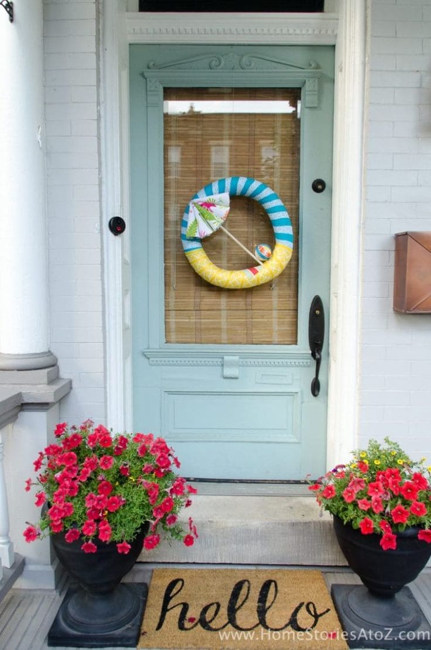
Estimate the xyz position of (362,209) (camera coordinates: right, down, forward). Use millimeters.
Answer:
(680, -533, 2311)

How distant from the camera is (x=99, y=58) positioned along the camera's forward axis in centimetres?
229

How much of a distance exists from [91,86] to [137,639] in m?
2.32

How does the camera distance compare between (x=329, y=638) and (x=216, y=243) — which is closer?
(x=329, y=638)

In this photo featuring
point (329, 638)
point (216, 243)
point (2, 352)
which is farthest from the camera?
point (216, 243)

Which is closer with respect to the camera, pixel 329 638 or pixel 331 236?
pixel 329 638

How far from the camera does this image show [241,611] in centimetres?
206

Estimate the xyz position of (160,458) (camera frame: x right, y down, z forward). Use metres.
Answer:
(-0.22, 0.54, 2.03)

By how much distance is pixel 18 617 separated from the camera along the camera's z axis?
206 centimetres

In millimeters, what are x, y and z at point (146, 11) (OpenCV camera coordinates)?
(-359, -1621, 2588)

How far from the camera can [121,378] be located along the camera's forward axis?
8.17 ft

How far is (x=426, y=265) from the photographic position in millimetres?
2205

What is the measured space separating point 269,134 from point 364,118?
548mm

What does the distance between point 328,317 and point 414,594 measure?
4.42ft

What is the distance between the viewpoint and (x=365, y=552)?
1926mm

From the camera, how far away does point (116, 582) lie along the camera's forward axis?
6.49 feet

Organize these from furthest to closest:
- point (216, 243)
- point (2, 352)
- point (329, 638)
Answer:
point (216, 243)
point (2, 352)
point (329, 638)

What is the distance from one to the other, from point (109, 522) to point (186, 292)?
1.29 m

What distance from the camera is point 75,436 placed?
2.04 m

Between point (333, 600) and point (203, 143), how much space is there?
7.50ft

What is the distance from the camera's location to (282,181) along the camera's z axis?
2.68 meters

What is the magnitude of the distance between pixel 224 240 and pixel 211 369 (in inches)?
27.7
